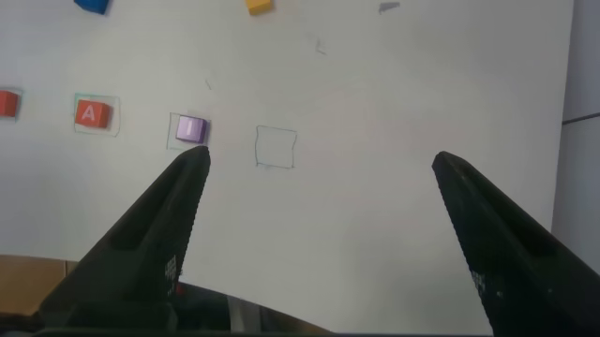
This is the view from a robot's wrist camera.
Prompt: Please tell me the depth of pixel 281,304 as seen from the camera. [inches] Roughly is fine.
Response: I'd estimate 15 inches.

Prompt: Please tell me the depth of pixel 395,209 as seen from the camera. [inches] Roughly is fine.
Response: I'd estimate 15 inches.

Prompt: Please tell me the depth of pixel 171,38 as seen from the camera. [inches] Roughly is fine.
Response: I'd estimate 15 inches.

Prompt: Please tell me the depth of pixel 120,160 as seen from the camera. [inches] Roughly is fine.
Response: I'd estimate 15 inches.

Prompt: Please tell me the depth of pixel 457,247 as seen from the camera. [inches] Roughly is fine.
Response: I'd estimate 15 inches.

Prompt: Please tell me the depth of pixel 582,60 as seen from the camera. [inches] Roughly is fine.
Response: I'd estimate 15 inches.

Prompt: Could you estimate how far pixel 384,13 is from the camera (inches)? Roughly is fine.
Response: Depth: 15 inches.

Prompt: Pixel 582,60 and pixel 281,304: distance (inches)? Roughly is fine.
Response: roughly 19 inches

